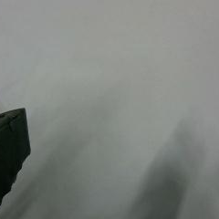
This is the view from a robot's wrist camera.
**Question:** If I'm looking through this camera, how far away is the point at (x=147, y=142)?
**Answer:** 4.8 inches.

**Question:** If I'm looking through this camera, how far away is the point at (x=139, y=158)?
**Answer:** 4.6 inches.

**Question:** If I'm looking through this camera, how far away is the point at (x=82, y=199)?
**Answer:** 4.0 inches.

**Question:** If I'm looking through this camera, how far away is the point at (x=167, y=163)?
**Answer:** 4.6 inches.

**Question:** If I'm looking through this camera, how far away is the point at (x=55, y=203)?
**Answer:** 3.9 inches.

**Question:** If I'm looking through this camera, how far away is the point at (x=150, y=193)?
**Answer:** 4.3 inches.

